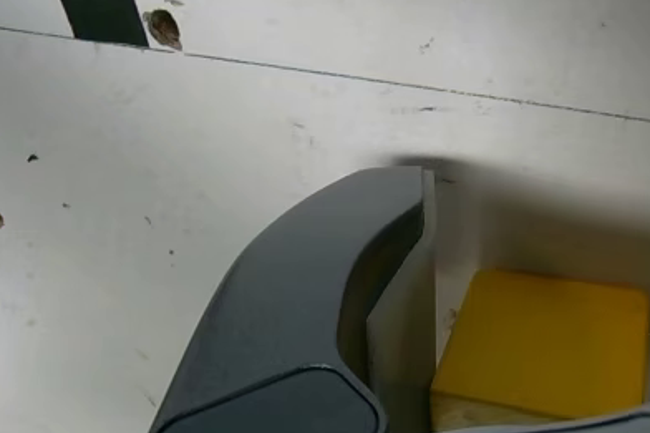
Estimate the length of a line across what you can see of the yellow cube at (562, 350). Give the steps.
Physical span ≈ 3.9 cm
Edge pixels: (445, 350), (649, 350)
Span in pixels = 649 - 445 = 204 px
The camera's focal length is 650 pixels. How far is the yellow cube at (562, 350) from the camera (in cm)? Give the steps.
Distance = focal length · physical span / span in pixels = 650 · 3.9 / 204 = 12.4 cm
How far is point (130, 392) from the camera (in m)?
0.230
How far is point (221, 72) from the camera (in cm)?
14.0
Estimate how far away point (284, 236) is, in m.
0.098
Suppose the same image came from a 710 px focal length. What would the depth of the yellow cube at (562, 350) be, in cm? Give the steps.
Distance = focal length · physical span / span in pixels = 710 · 3.9 / 204 = 13.6 cm
